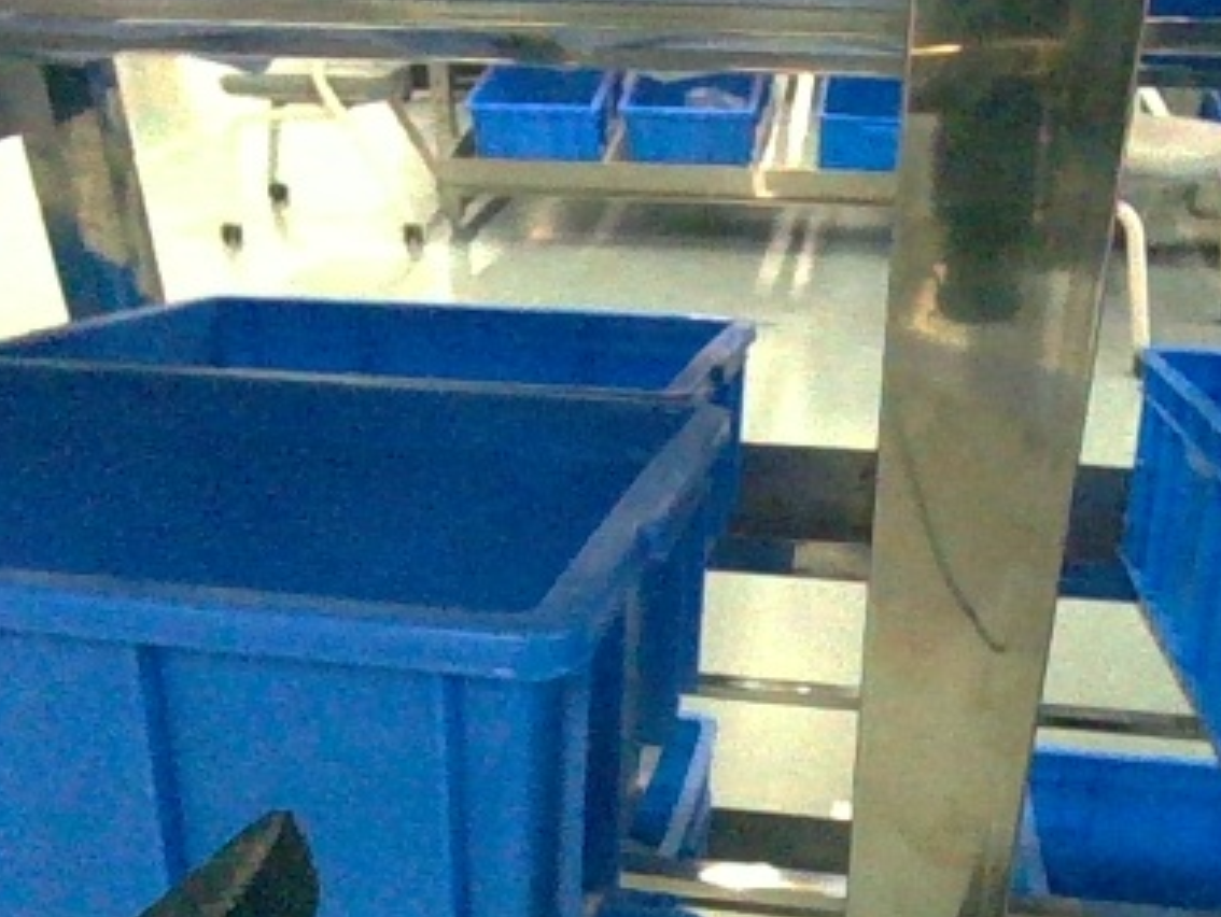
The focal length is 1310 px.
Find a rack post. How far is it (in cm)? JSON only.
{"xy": [980, 573], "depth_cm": 26.2}
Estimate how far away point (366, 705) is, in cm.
40.3
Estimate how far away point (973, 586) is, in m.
0.264
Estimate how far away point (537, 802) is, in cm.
41.8
